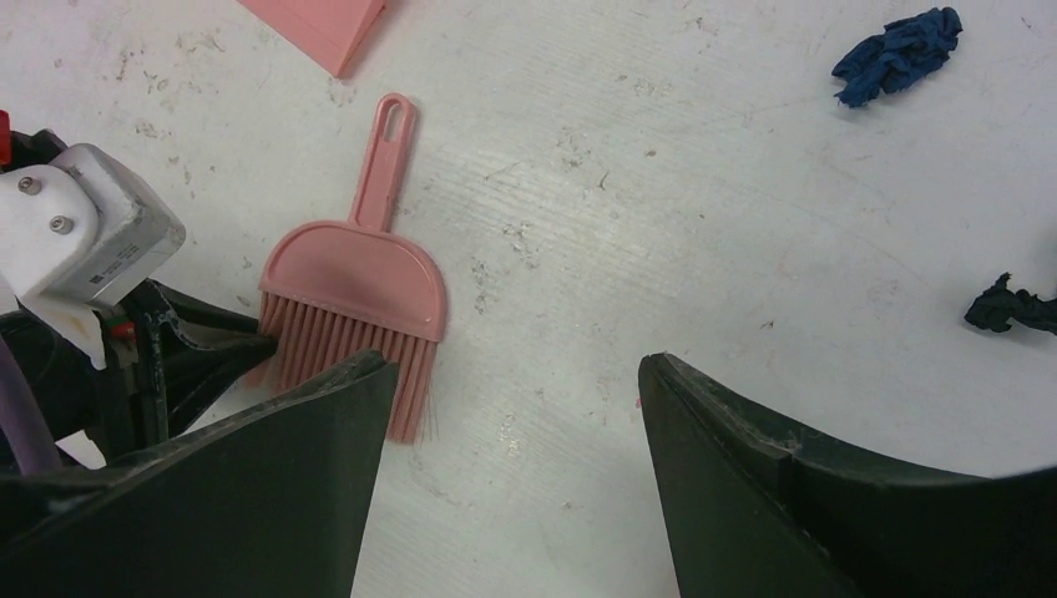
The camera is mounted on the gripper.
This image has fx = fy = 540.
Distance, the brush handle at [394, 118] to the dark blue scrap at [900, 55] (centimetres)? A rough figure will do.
26 cm
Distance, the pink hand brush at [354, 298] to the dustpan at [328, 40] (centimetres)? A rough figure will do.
16 cm
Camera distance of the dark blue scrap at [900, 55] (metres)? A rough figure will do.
0.24 m
